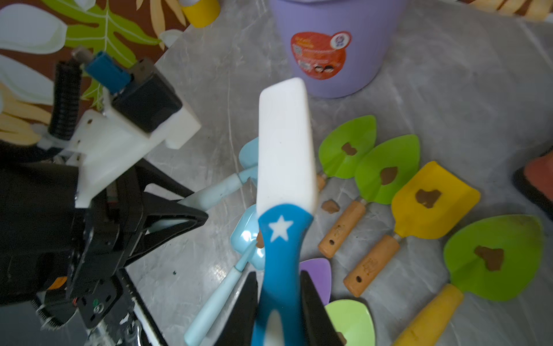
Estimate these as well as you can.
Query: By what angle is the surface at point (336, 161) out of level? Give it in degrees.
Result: 8 deg
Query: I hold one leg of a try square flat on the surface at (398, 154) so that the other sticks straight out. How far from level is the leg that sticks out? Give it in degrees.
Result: 68 deg
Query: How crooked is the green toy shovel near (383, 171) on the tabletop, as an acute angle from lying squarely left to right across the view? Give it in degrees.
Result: 45 deg
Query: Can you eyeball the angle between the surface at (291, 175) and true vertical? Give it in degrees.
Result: 78 deg
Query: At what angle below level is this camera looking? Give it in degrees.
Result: 67 deg
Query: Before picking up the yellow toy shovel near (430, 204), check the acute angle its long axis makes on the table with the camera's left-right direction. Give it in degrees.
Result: 41 deg
